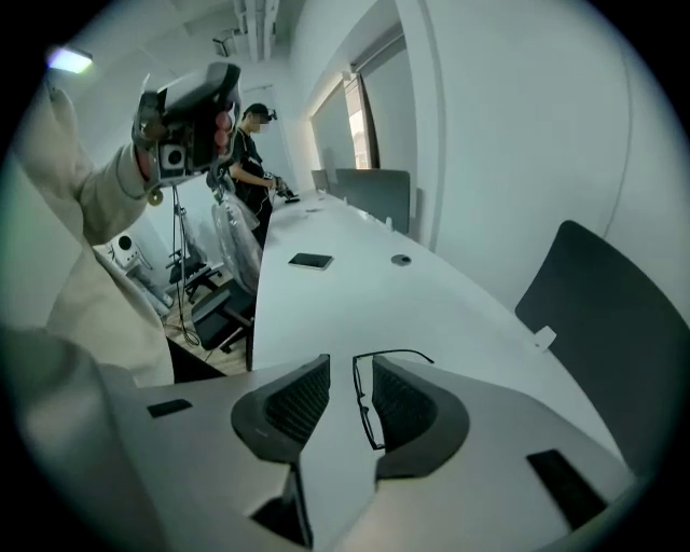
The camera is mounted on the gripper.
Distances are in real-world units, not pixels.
The distance separating the point at [315, 347] and the point at [416, 342] is roughly 197 mm.
From where the picture was taken, the point at [477, 317] is about 288 mm away.
Measured from the camera, the point at [318, 368] is 91 mm away.
Subtracting the depth of the point at [421, 333] from that of the point at [261, 137] gives 1194 mm.
The camera depth at the point at [364, 256] is 523 mm.
The camera depth at the point at [315, 347] is 302 mm.
